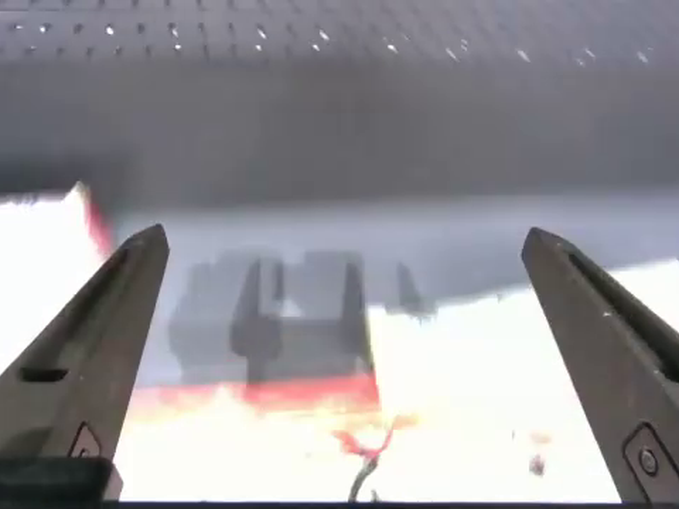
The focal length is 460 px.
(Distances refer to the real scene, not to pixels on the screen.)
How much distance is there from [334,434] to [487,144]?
28.4 centimetres

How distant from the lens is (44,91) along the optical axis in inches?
15.60

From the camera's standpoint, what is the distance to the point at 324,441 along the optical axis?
31.9cm

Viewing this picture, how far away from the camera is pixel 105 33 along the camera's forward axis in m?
0.40

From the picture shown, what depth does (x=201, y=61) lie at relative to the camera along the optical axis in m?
0.43

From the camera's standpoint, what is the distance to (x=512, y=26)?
44.7 cm

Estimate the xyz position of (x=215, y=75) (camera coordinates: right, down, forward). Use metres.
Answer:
(-0.116, -0.166, 0.427)

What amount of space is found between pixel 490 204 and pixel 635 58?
0.866 feet

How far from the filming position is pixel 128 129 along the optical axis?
1.282 feet

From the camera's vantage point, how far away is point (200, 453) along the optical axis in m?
0.30

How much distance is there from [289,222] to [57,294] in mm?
172

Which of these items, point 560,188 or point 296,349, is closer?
point 296,349

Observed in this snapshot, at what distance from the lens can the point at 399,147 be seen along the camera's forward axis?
0.41m

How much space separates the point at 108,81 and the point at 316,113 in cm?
19.2

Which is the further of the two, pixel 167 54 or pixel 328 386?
pixel 167 54

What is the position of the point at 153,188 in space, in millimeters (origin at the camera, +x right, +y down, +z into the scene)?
(-152, -53, 369)

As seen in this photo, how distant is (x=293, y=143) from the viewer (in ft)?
1.32

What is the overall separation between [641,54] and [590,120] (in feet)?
0.37

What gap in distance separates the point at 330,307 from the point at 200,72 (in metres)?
0.26

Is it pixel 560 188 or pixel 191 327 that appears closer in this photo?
pixel 191 327

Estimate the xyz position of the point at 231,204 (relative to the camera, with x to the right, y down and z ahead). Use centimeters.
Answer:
(-8.8, -4.0, 37.1)
